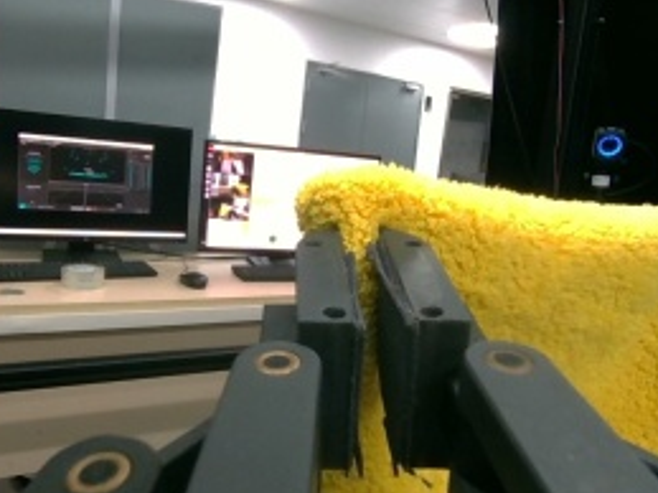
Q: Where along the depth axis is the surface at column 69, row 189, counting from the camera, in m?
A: 1.527 m
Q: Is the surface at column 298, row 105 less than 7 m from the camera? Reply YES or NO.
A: YES
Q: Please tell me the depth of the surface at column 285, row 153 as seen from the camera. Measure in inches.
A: 70.0 in
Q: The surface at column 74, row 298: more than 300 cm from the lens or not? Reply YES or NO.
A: NO
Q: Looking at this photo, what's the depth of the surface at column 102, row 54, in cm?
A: 172.2 cm
